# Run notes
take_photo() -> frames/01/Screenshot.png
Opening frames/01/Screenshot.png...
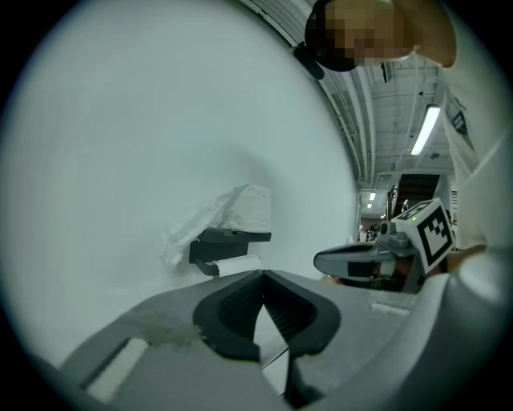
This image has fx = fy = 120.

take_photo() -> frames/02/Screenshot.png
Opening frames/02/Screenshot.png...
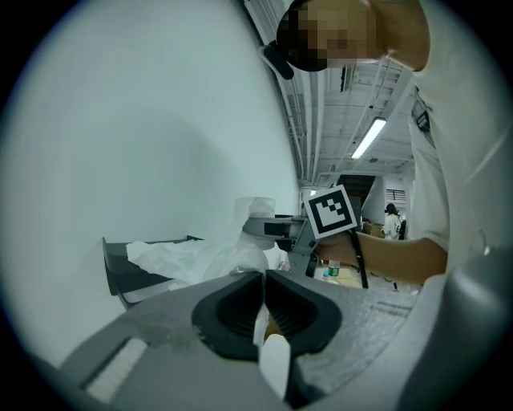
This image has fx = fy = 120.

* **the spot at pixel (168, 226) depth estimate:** 216 mm
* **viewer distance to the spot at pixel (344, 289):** 54 mm
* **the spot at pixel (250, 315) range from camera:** 80 mm
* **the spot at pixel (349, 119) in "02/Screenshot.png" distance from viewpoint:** 1456 mm
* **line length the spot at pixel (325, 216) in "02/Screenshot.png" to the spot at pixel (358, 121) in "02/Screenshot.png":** 2435 mm
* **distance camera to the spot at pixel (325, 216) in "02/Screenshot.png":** 150 mm
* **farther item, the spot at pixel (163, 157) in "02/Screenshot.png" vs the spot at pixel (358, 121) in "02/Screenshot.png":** the spot at pixel (358, 121) in "02/Screenshot.png"
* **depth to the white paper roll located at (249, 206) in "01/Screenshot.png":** 249 mm
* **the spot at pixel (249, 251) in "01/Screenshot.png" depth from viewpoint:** 380 mm
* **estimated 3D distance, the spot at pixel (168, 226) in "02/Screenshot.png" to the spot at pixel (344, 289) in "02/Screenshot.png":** 287 mm
